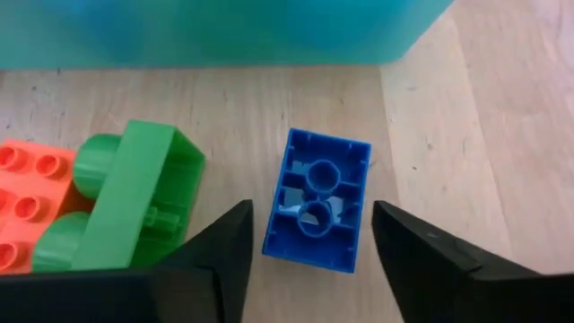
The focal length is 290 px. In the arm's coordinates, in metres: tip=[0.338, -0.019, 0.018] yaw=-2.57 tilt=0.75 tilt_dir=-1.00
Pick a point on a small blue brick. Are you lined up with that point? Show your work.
Small blue brick: at (319, 199)
Spot straight below the gripper: (316, 214)
Offset right in the image ≈ 0.001 m
Offset up in the image ≈ 0.003 m
Image right, in the arm's axes = (cos(yaw), sin(yaw)) = (cos(-2.57), sin(-2.57)) = (-0.841, -0.541)
Image up, in the arm's axes = (-sin(yaw), cos(yaw)) = (0.541, -0.841)
Move = offset right × image right + offset up × image up = 0.001 × (-0.841, -0.541) + 0.003 × (0.541, -0.841) = (0.001, -0.003) m
Goal = tip + move = (0.338, -0.019) + (0.001, -0.003) = (0.339, -0.022) m
Length of the move = √(0.001² + (-0.003)²) = 0.003 m
Lined up (within 0.02 m)? 0.003 < 0.02, so yes
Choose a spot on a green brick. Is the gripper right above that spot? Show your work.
Green brick: at (134, 197)
Spot straight below the gripper: (316, 214)
Offset right in the image ≈ -0.060 m
Offset up in the image ≈ 0.001 m
Image right, in the arm's axes = (cos(yaw), sin(yaw)) = (cos(-2.57), sin(-2.57)) = (-0.841, -0.541)
Image up, in the arm's axes = (-sin(yaw), cos(yaw)) = (0.541, -0.841)
Move = offset right × image right + offset up × image up = -0.060 × (-0.841, -0.541) + 0.001 × (0.541, -0.841) = (0.051, 0.032) m
Goal = tip + move = (0.338, -0.019) + (0.051, 0.032) = (0.389, 0.013) m
Length of the move = √(0.051² + 0.032²) = 0.060 m
Lined up (within 0.02 m)? 0.060 ≥ 0.02, so no
